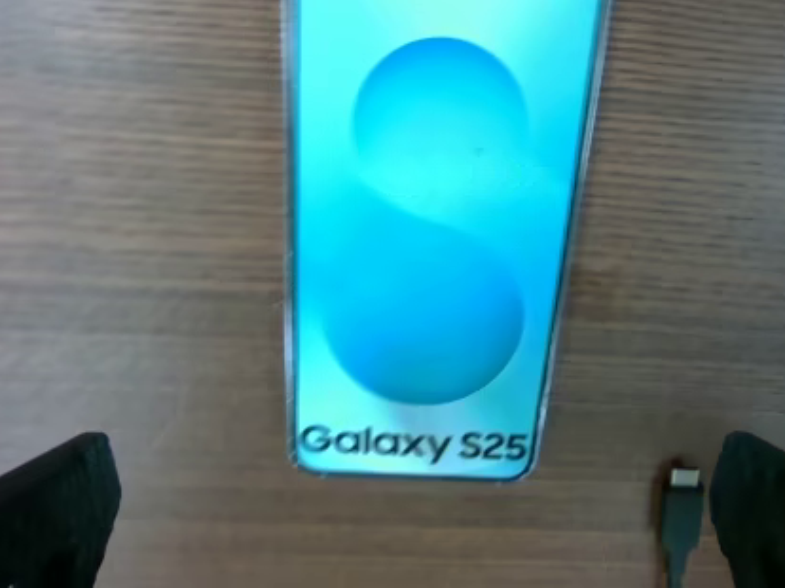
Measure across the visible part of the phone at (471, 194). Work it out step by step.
Real size ≈ 7.3 cm
Edges: (291, 188), (577, 198)
Size in the image = √((577 − 291)² + (198 − 188)²) = 286 px
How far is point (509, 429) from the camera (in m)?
0.18
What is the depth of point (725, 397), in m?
0.19
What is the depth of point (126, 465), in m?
0.18
